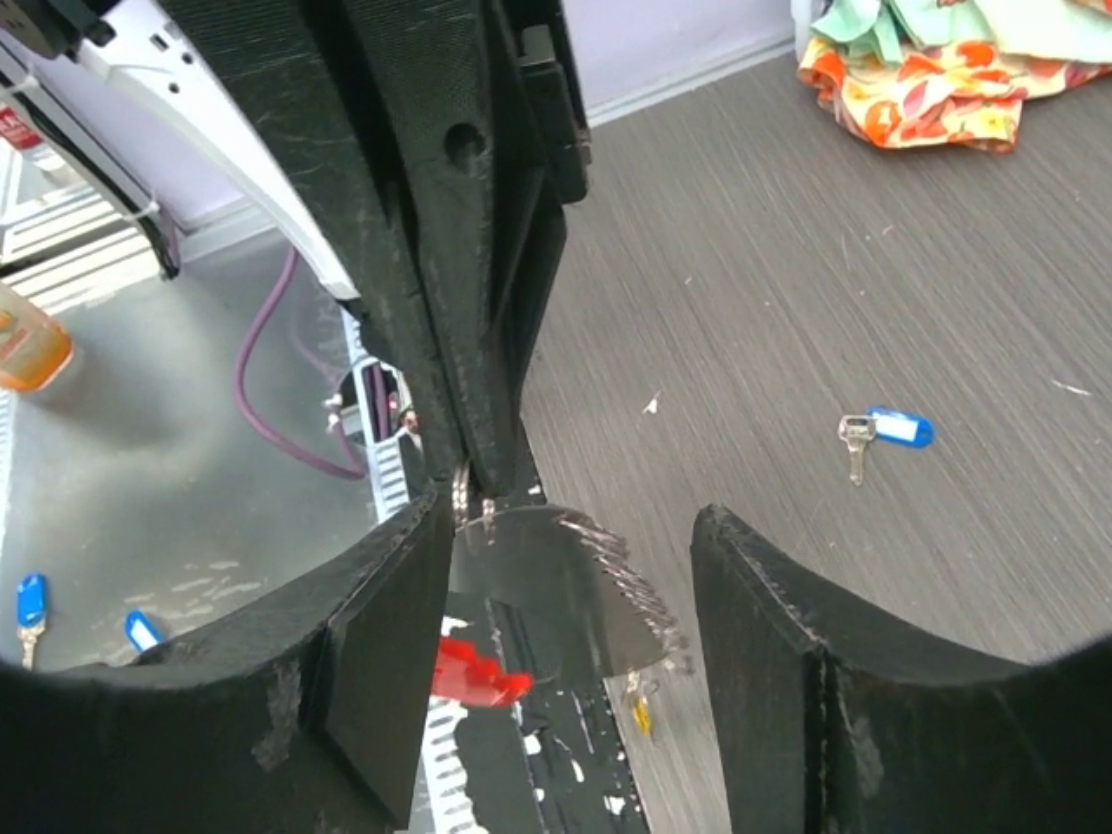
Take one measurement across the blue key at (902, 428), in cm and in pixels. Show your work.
True size: about 3.9 cm
Edge pixels: (875, 422), (933, 435)
Size in the image = sqrt((933 - 875)^2 + (435 - 422)^2) = 59 px
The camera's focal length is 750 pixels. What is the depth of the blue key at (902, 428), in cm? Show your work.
Depth = focal length * true size / size in the image = 750 * 3.9 / 59 = 49.6 cm
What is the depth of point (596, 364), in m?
0.61
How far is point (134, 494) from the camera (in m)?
0.64
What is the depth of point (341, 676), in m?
0.08
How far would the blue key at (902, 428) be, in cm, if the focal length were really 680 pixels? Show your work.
Depth = focal length * true size / size in the image = 680 * 3.9 / 59 = 44.9 cm
